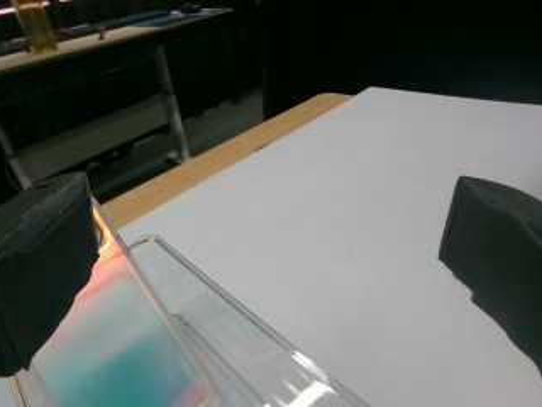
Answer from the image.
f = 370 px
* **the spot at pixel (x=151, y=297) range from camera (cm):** 21
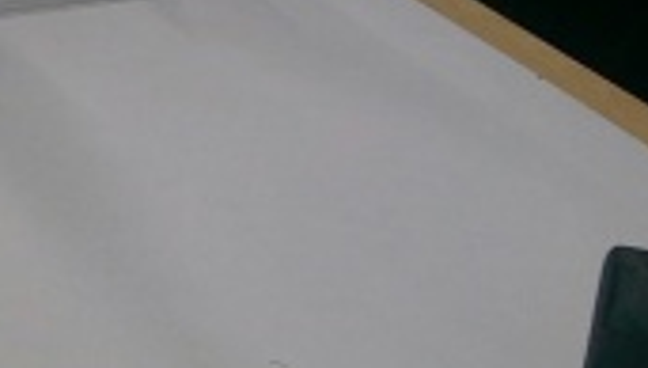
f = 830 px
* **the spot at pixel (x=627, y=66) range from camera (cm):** 166
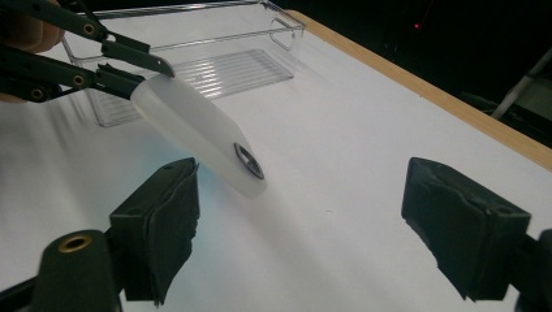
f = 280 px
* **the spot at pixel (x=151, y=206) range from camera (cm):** 6
